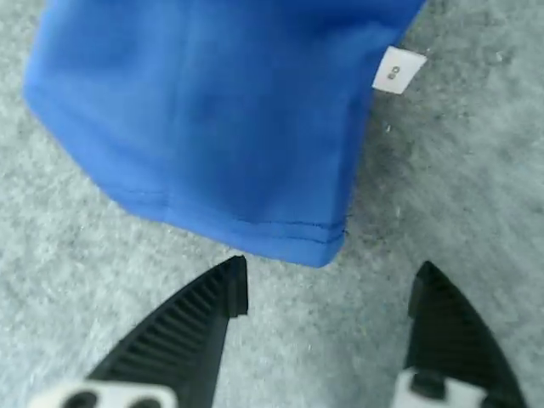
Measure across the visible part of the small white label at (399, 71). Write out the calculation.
Actual size ≈ 1.2 cm
Opposite edges: (380, 64), (413, 77)
Size in the image = √((413 - 380)² + (77 - 64)²) = 35 px
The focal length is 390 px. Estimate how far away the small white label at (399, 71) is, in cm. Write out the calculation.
Depth = focal length · actual size / size in the image = 390 · 1.2 / 35 = 13.4 cm
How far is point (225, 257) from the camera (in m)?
0.162
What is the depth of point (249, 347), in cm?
16.9
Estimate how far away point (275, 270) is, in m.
0.159
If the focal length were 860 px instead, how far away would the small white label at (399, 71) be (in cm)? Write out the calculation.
Depth = focal length · actual size / size in the image = 860 · 1.2 / 35 = 29.5 cm
